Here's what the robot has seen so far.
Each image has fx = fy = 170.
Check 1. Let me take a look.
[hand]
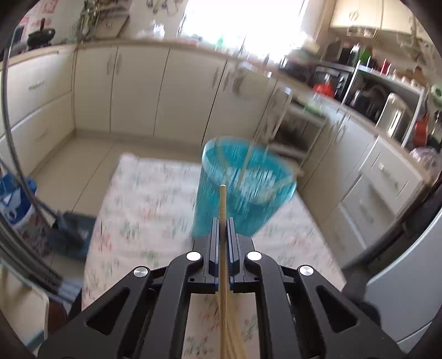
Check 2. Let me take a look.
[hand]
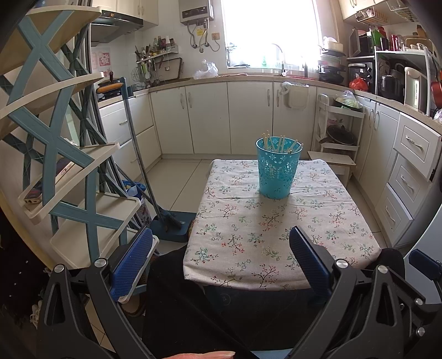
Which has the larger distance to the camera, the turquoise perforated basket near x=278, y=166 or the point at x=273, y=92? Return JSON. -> {"estimate": "point at x=273, y=92"}
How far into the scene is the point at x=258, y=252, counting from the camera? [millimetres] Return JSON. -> {"estimate_mm": 349}
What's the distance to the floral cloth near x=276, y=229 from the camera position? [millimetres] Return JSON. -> {"estimate_mm": 401}
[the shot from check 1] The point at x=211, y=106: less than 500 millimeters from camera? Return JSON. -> {"estimate": false}
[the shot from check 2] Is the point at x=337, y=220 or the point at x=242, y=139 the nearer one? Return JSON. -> {"estimate": "point at x=337, y=220"}
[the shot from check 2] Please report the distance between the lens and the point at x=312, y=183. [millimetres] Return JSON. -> {"estimate_mm": 546}
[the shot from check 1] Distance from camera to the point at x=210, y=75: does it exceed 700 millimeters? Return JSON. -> {"estimate": true}
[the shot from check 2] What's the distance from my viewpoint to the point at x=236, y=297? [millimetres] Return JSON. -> {"estimate_mm": 610}
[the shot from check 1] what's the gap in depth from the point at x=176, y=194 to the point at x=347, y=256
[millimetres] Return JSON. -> {"estimate_mm": 309}
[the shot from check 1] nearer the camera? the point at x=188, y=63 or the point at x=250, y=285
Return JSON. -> {"estimate": "point at x=250, y=285"}
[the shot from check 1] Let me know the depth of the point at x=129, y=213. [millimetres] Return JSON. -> {"estimate_mm": 280}
